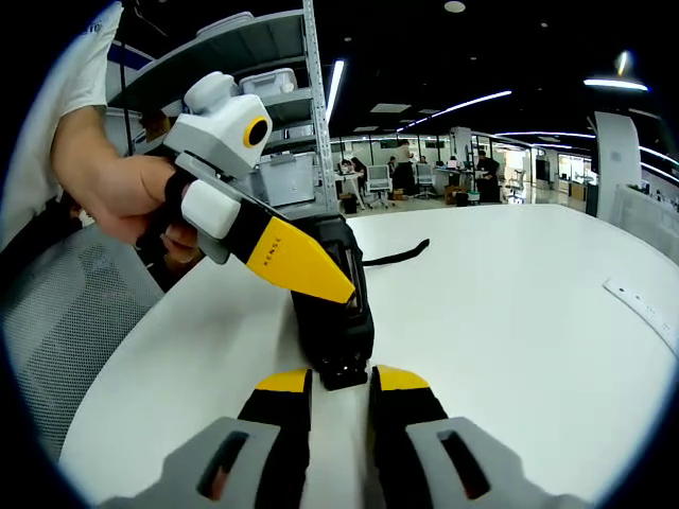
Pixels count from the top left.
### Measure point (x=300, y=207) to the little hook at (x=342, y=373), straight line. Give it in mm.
985 mm

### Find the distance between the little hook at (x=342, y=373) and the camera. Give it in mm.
114 mm

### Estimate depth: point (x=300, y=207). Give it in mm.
1023 mm

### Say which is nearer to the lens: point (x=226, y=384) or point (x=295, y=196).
Point (x=226, y=384)

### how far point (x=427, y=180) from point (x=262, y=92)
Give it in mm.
4303 mm

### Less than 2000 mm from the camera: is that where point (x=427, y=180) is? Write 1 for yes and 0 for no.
0

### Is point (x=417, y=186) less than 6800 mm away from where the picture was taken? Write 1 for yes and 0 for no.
1

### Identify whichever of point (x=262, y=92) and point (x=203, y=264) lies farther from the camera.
Point (x=262, y=92)

